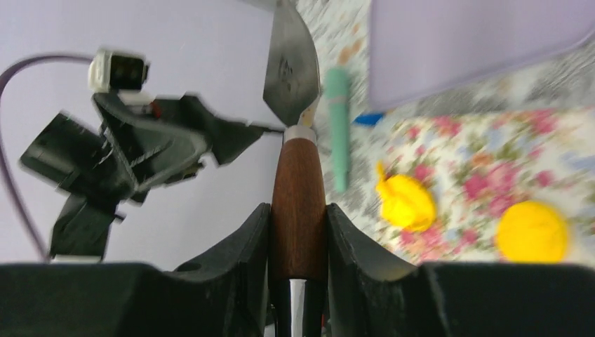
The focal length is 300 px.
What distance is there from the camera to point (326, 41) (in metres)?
0.676

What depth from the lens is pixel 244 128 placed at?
0.340m

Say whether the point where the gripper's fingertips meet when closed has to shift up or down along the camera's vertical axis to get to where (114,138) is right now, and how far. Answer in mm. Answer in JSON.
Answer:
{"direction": "up", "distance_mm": 49}

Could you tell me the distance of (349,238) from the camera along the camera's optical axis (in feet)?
0.316

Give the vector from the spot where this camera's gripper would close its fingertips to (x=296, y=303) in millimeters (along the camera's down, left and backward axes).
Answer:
(26, 1, 46)

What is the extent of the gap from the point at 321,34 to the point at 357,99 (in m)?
0.238

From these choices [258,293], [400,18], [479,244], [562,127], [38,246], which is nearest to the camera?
[258,293]

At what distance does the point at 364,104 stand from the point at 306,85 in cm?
37.2

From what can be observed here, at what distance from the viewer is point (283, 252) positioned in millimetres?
113

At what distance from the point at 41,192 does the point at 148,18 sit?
0.471 m

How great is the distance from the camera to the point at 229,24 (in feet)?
2.768

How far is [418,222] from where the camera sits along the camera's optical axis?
40.5 centimetres

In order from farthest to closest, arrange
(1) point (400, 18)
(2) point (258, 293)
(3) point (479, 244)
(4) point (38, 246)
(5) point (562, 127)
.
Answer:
(4) point (38, 246) > (1) point (400, 18) > (3) point (479, 244) > (5) point (562, 127) > (2) point (258, 293)

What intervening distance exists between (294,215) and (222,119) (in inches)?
10.13

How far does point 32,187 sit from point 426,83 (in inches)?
31.18

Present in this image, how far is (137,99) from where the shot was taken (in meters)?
0.333

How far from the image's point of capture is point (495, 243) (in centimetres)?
32.4

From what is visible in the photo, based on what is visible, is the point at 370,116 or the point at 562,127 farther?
the point at 370,116

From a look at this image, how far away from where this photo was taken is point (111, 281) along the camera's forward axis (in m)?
0.033

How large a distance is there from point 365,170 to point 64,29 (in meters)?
0.719

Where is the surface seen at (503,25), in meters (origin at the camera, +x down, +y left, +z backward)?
(-0.165, -0.228, -0.337)

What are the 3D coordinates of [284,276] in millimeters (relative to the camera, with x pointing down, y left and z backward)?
(37, 6, -107)

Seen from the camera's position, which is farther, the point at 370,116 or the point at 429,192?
the point at 370,116

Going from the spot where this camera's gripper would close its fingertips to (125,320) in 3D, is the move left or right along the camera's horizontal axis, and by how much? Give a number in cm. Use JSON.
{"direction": "left", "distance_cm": 1.7}

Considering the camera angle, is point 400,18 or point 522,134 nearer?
point 522,134

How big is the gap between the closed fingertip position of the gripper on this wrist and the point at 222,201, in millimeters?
734

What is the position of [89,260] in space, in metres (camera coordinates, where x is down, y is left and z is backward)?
(0.110, 0.260, -0.371)
